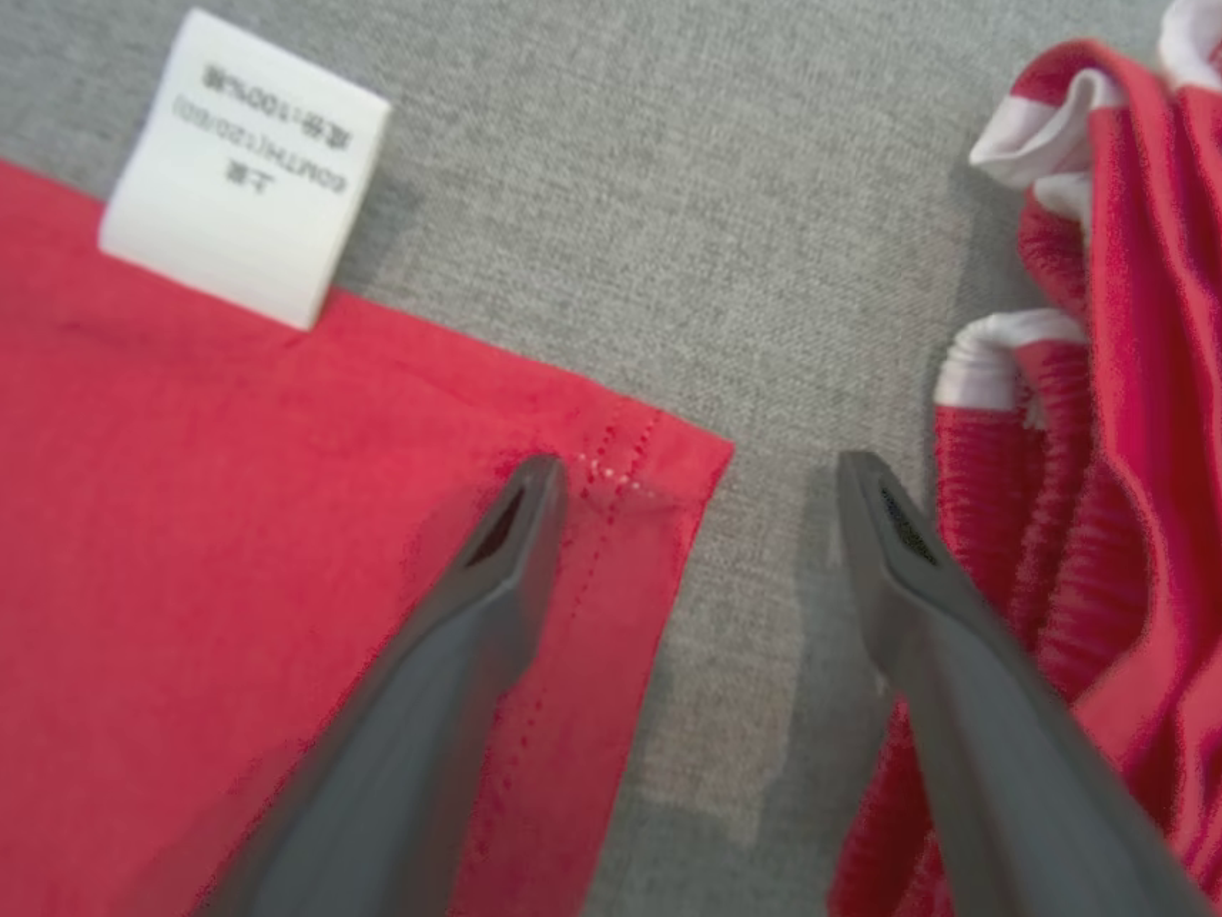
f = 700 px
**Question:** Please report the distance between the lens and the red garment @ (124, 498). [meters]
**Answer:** About 0.088 m from the camera.

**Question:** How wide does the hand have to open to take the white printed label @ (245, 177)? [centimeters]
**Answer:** Just about 2.6 cm.

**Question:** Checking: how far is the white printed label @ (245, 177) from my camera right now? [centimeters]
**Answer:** The camera is 8.4 cm from the white printed label @ (245, 177).

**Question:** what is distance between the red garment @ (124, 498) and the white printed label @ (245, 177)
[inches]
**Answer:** I get 1.7 in.

